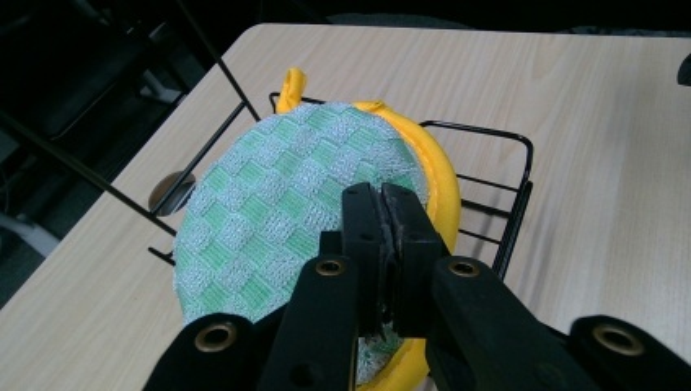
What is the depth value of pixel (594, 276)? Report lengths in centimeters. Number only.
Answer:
19.3
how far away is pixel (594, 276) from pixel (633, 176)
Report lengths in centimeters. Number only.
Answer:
7.4
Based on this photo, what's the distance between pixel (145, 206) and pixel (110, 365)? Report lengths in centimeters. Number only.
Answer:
13.8
